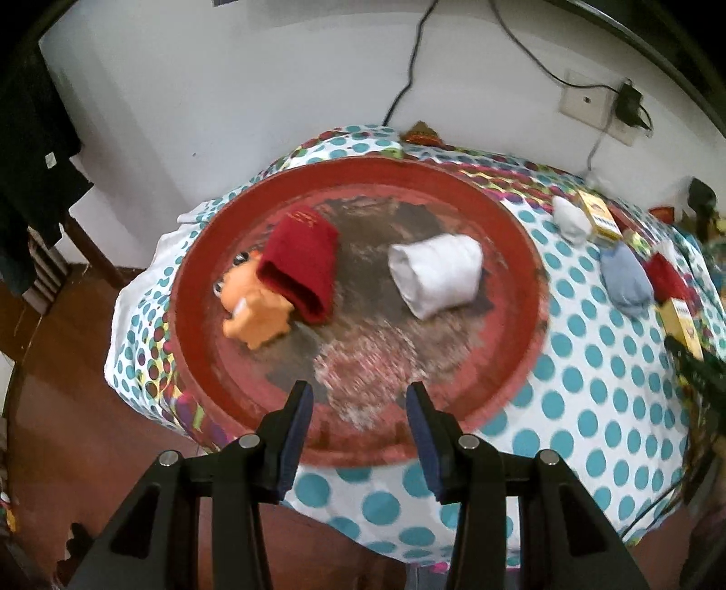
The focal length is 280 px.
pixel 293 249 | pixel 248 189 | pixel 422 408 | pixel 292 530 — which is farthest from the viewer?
pixel 292 530

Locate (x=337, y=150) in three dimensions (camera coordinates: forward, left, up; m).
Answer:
(0.345, 0.030, 0.230)

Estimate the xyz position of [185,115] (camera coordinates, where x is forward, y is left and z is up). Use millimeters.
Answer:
(405, 379, 433)

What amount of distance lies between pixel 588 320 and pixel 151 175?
975mm

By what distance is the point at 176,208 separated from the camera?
26.10 inches

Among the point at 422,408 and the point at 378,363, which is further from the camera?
the point at 378,363

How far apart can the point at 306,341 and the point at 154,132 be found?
2.286ft

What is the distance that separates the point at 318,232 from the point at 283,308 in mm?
73

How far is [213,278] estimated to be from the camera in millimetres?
257

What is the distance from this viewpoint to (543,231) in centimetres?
27.2

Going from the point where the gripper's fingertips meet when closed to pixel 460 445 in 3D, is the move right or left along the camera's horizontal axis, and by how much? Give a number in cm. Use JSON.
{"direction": "right", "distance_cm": 3.1}

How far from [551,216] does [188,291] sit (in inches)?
16.94

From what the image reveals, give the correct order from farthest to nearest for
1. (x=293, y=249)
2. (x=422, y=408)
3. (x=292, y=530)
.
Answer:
(x=292, y=530) > (x=293, y=249) > (x=422, y=408)

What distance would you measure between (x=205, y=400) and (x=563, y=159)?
1.955 feet

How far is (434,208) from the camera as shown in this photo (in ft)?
0.97

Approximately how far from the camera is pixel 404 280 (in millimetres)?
219

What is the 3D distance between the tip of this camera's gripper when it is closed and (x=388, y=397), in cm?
6.5

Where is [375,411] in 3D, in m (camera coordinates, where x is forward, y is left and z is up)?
(0.182, -0.012, -0.067)

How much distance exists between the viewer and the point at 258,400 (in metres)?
0.19

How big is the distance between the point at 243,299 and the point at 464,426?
16.2cm

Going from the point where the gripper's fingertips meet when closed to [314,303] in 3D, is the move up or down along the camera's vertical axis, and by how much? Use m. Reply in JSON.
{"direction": "up", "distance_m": 0.043}

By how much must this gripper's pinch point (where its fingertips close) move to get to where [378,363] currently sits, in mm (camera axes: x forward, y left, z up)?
(71, -15, -2)

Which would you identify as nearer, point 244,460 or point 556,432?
point 244,460

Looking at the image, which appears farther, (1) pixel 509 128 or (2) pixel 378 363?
(1) pixel 509 128

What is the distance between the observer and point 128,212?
70.4 cm

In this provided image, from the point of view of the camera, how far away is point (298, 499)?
153 mm

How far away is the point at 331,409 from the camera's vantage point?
0.606 ft
